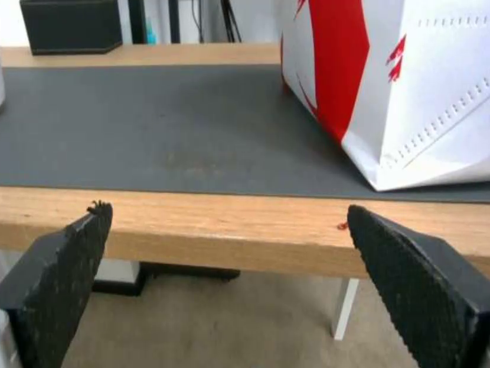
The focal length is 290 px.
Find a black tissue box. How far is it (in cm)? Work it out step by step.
Pixel: (64, 27)
Opposite edges: (26, 27), (119, 25)
Size in pixels = √((119 - 26)² + (27 - 25)²) = 93 px
True size ≈ 22.6 cm
Distance = focal length · true size / size in pixels = 290 · 22.6 / 93 = 70.5 cm
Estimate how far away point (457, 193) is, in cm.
25.5
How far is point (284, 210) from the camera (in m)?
0.247
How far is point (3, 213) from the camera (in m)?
0.256
